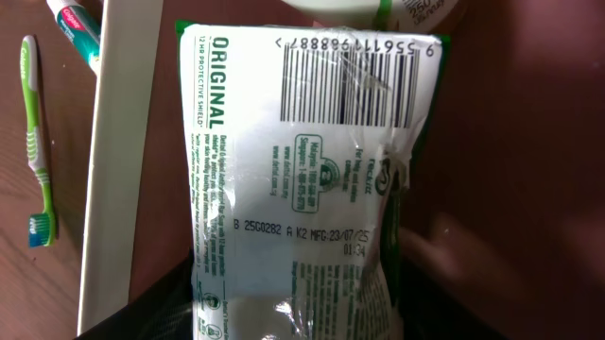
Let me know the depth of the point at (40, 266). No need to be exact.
30 centimetres.
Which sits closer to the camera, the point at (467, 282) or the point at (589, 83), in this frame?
The point at (589, 83).
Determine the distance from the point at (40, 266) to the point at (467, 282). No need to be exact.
37 centimetres.
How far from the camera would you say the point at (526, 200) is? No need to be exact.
11 centimetres.
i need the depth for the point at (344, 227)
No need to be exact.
7 centimetres.
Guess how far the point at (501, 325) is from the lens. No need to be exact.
11 centimetres.
